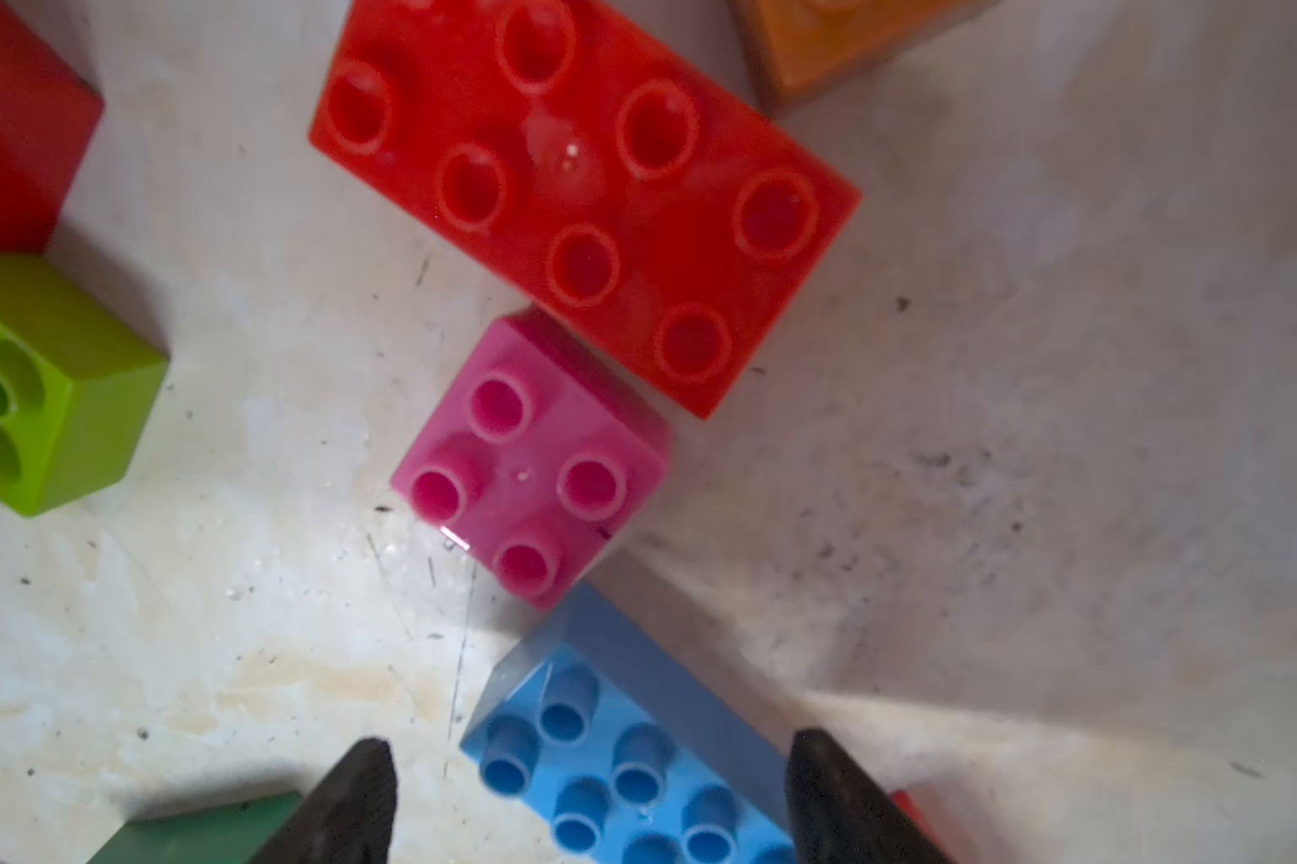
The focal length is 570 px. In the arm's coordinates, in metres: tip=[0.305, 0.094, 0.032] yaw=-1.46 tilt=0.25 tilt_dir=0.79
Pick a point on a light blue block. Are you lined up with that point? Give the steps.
Light blue block: at (636, 804)
Where the gripper would land: (589, 768)
Gap right in the picture ≈ 0.009 m
Gap up in the picture ≈ -0.002 m
Picture right, in the arm's axes = (cos(yaw), sin(yaw)) = (cos(-1.46), sin(-1.46)) = (0.111, -0.994)
Picture up, in the arm's axes = (-sin(yaw), cos(yaw)) = (0.994, 0.111)
Move = gap right × picture right + gap up × picture up = 0.009 × (0.111, -0.994) + (-0.002) × (0.994, 0.111) = (-0.001, -0.009) m
Target = tip + move = (0.305, 0.094) + (-0.001, -0.009) = (0.304, 0.085) m
Length of the move = √((-0.001)² + (-0.009)²) = 0.009 m
Lined up (within 0.02 m)? 0.009 < 0.02, so yes
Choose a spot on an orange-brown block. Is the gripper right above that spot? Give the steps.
Orange-brown block: at (846, 22)
Where the gripper would land: (589, 768)
Gap right in the picture ≈ 0.028 m
Gap up in the picture ≈ 0.101 m
Picture right, in the arm's axes = (cos(yaw), sin(yaw)) = (cos(-1.46), sin(-1.46)) = (0.111, -0.994)
Picture up, in the arm's axes = (-sin(yaw), cos(yaw)) = (0.994, 0.111)
Move = gap right × picture right + gap up × picture up = 0.028 × (0.111, -0.994) + 0.101 × (0.994, 0.111) = (0.104, -0.017) m
Target = tip + move = (0.305, 0.094) + (0.104, -0.017) = (0.409, 0.077) m
Length of the move = √(0.104² + (-0.017)²) = 0.105 m
Lined up (within 0.02 m)? 0.105 ≥ 0.02, so no
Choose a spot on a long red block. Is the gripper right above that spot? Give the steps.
Long red block: at (584, 170)
Where the gripper would land: (589, 768)
Gap right in the picture ≈ 0.000 m
Gap up in the picture ≈ 0.088 m
Picture right, in the arm's axes = (cos(yaw), sin(yaw)) = (cos(-1.46), sin(-1.46)) = (0.111, -0.994)
Picture up, in the arm's axes = (-sin(yaw), cos(yaw)) = (0.994, 0.111)
Move = gap right × picture right + gap up × picture up = 0.000 × (0.111, -0.994) + 0.088 × (0.994, 0.111) = (0.087, 0.010) m
Target = tip + move = (0.305, 0.094) + (0.087, 0.010) = (0.392, 0.104) m
Length of the move = √(0.087² + 0.010²) = 0.088 m
Lined up (within 0.02 m)? 0.088 ≥ 0.02, so no
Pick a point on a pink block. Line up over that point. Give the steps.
Pink block: at (532, 456)
Where the gripper would land: (589, 768)
Gap right in the picture ≈ -0.008 m
Gap up in the picture ≈ 0.053 m
Picture right, in the arm's axes = (cos(yaw), sin(yaw)) = (cos(-1.46), sin(-1.46)) = (0.111, -0.994)
Picture up, in the arm's axes = (-sin(yaw), cos(yaw)) = (0.994, 0.111)
Move = gap right × picture right + gap up × picture up = -0.008 × (0.111, -0.994) + 0.053 × (0.994, 0.111) = (0.052, 0.014) m
Target = tip + move = (0.305, 0.094) + (0.052, 0.014) = (0.357, 0.108) m
Length of the move = √(0.052² + 0.014²) = 0.054 m
Lined up to begin with (within 0.02 m)? 0.054 ≥ 0.02, so no
